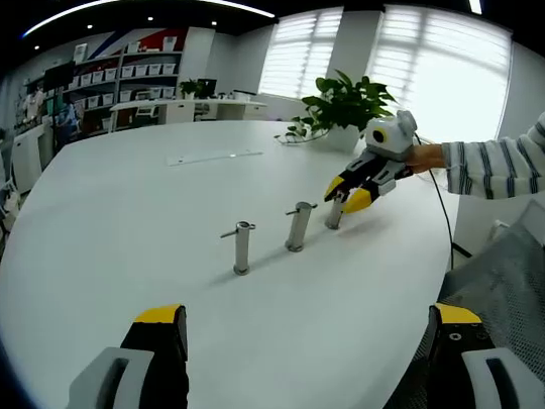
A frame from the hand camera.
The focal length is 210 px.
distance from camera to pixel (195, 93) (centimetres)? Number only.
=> 290.9
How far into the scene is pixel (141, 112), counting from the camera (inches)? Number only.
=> 139.6
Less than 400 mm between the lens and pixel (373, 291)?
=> Yes.
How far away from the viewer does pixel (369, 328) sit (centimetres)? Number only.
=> 17.7
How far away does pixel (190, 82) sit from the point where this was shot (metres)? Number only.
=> 2.699
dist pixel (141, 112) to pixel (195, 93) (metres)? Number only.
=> 1.650
